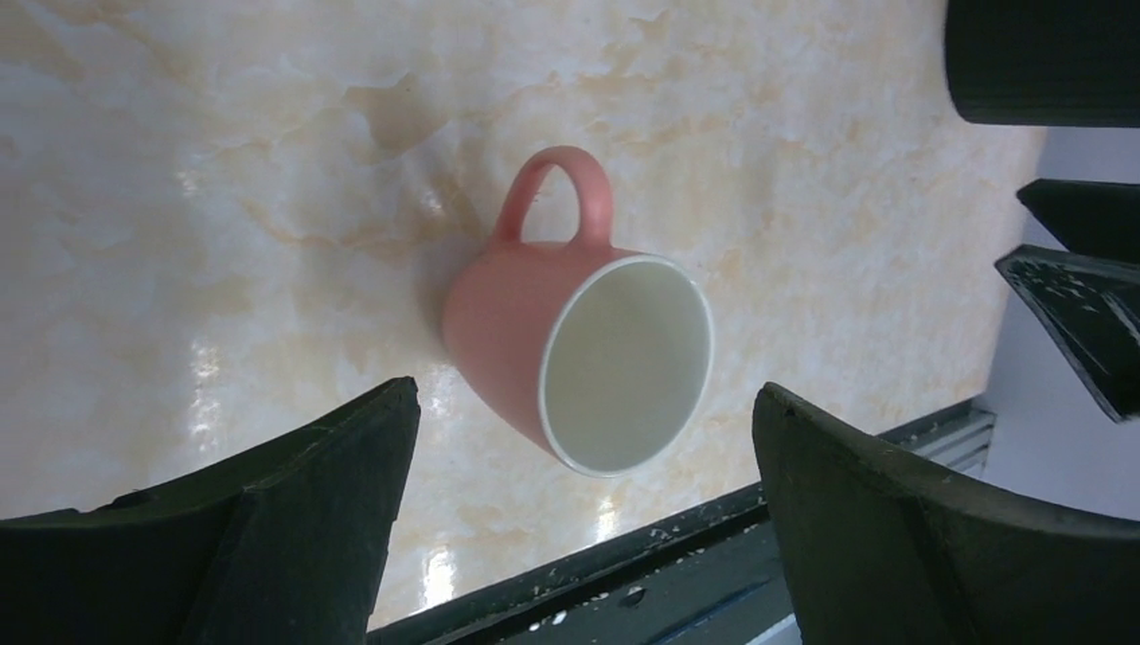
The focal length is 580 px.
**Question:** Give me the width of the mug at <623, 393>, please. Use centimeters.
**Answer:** Around 8.3 cm across.

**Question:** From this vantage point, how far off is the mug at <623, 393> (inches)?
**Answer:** It's about 9.6 in away.

